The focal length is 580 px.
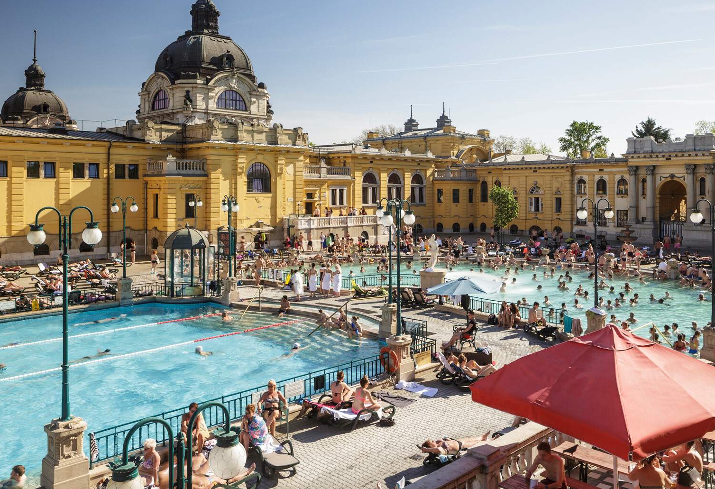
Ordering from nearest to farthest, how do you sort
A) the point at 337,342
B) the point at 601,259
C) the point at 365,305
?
the point at 337,342 → the point at 365,305 → the point at 601,259

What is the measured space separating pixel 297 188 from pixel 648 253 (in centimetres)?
2704

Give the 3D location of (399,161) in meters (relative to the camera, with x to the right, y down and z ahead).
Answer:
(4.12, -8.08, 55.51)

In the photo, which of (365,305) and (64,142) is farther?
(64,142)

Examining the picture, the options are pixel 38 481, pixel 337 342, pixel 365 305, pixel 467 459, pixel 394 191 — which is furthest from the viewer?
pixel 394 191

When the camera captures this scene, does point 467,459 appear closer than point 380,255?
Yes

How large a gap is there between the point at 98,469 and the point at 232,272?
67.2ft

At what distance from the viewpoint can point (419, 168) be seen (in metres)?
57.7

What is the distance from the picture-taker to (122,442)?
14010mm

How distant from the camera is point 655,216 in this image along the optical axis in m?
47.4

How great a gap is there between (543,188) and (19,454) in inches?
1965

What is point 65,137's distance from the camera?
37.7 meters

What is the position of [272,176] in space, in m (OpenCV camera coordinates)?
(-6.42, -5.18, 44.17)

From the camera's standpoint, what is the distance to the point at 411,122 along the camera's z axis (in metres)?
73.0

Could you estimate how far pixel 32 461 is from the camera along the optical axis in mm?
12701

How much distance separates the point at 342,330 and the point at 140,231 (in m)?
24.4

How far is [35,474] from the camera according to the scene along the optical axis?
11847 mm

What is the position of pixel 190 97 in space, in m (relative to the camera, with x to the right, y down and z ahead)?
(-12.55, -11.07, 43.78)

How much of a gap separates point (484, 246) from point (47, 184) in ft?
99.0

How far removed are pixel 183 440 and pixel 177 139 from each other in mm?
38696

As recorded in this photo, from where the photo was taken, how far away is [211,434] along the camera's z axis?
11.6 metres

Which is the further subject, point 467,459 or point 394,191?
point 394,191

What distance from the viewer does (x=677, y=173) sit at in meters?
46.0
